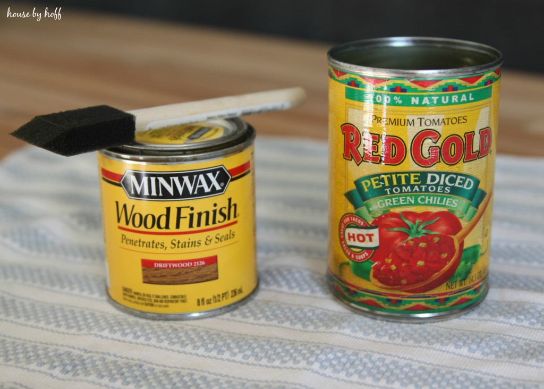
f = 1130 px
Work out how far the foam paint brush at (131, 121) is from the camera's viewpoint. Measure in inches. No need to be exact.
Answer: 19 inches
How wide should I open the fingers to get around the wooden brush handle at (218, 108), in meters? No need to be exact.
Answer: 0.01 meters
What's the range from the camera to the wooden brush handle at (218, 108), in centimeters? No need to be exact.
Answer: 52 centimeters
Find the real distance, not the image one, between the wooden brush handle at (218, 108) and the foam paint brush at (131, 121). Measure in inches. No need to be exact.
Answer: 2 inches
